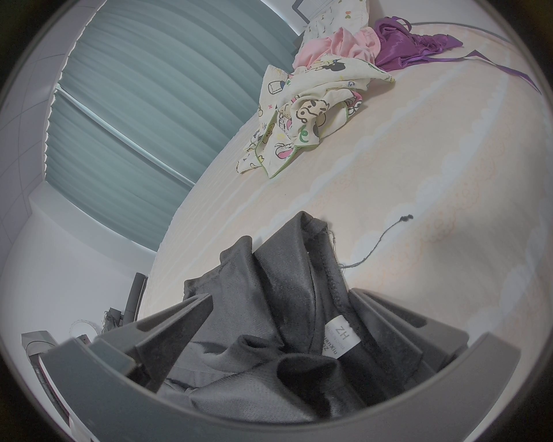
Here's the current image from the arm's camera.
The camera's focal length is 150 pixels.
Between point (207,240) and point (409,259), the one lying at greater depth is point (207,240).
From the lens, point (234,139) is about 0.847 meters away.
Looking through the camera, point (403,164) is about 0.087 meters away.
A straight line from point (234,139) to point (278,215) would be 0.896 meters long.
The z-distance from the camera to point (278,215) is 0.159 meters.
